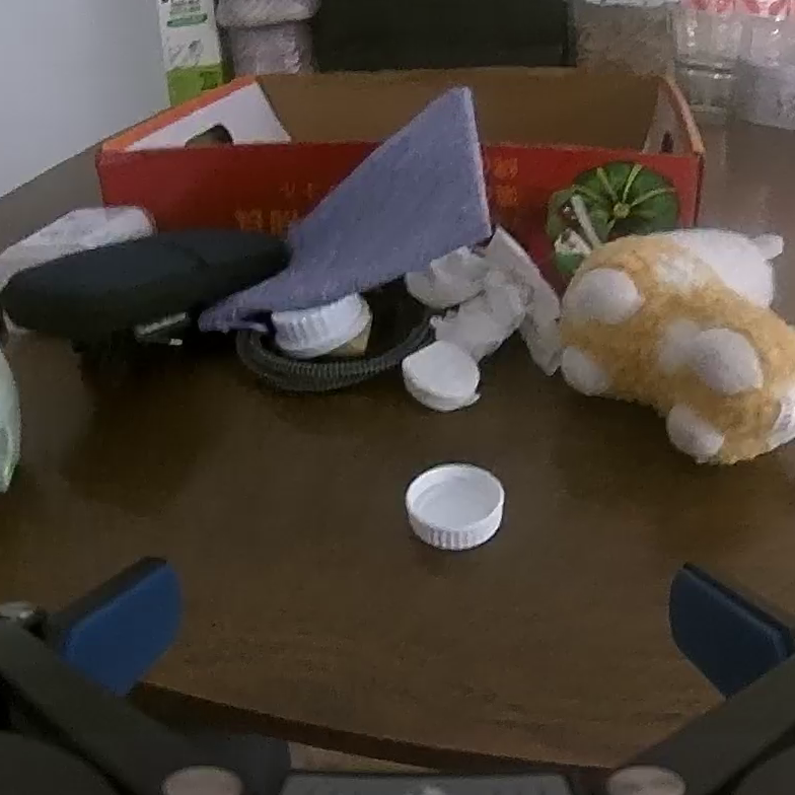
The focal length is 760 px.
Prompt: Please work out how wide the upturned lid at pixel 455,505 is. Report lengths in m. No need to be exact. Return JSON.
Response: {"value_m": 0.03}

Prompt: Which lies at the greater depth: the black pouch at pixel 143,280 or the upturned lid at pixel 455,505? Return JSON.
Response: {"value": "black pouch"}

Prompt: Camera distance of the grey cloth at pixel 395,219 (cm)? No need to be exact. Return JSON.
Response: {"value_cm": 32}

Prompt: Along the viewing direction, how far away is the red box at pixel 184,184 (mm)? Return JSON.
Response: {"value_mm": 398}

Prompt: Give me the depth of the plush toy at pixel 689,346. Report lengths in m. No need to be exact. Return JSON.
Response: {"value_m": 0.24}

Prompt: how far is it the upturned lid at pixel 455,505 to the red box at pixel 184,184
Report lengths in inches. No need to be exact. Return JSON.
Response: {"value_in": 10}

